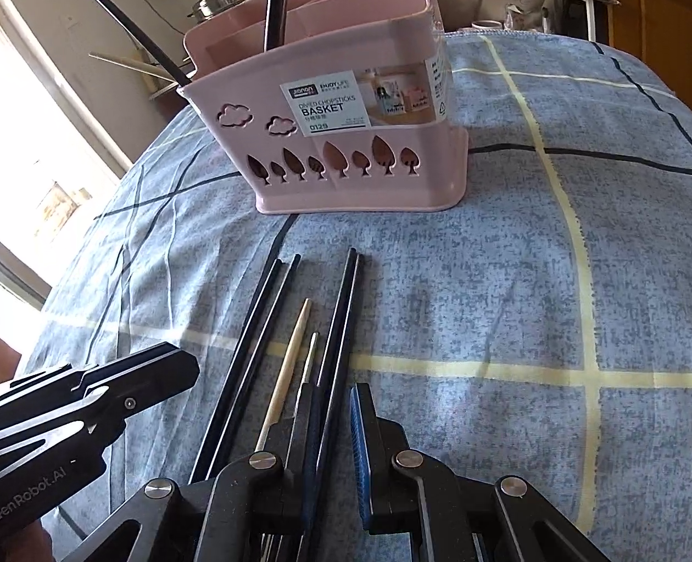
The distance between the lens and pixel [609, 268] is 5.0 in.
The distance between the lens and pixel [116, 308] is 9.1 in.
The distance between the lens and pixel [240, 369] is 6.4 in.
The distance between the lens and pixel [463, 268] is 6.2 in.
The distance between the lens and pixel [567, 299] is 5.1 in.
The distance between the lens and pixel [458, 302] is 5.8 in.
